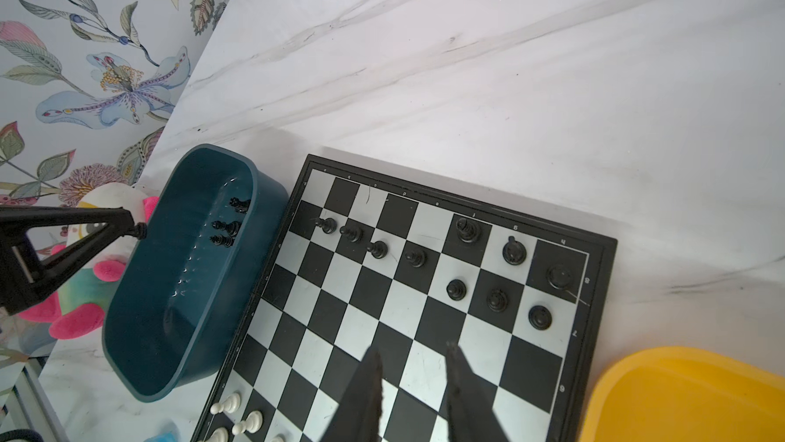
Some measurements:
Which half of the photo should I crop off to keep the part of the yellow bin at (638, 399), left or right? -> left
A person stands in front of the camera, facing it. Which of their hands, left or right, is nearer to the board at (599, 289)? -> left
